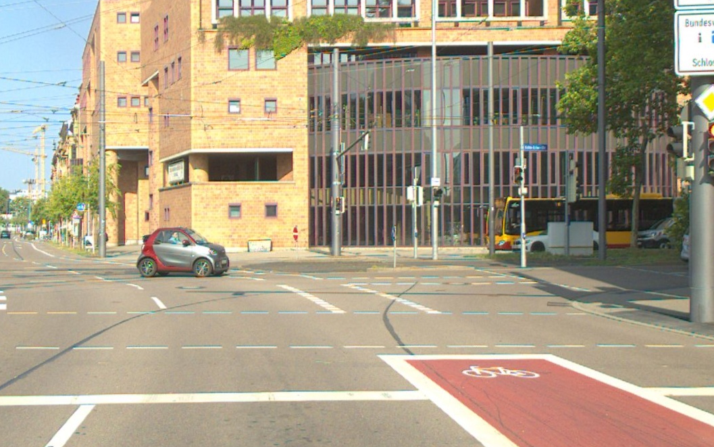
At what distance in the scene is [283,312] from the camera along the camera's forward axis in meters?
20.0

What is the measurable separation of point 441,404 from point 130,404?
8.75 ft

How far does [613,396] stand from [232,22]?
64.2m

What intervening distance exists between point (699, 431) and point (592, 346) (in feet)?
20.5

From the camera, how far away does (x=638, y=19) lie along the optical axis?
3782 centimetres

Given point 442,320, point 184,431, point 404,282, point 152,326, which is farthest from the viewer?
point 404,282

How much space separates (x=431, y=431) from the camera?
8.27 meters

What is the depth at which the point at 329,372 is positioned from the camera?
11580 mm

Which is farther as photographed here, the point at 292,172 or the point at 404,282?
the point at 292,172

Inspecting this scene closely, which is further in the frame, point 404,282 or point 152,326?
point 404,282

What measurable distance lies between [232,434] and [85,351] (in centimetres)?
565

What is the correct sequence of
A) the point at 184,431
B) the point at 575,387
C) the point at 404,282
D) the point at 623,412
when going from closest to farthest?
the point at 184,431, the point at 623,412, the point at 575,387, the point at 404,282

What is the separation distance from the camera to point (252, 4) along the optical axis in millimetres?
73269

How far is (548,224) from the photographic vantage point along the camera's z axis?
5044cm

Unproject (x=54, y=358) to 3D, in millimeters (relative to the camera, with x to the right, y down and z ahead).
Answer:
(-3422, 1459, 12116)

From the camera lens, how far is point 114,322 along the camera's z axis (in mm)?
17230

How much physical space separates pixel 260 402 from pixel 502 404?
2.10 m

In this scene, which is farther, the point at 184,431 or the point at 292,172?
the point at 292,172

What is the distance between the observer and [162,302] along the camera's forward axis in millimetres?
21946

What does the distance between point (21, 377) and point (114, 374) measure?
938 mm

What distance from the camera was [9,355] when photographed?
12.6 m

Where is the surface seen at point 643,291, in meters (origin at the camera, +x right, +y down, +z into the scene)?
(6.90, 1.56, 27.05)

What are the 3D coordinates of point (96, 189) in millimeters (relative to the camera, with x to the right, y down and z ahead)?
(-18214, -2279, 75295)
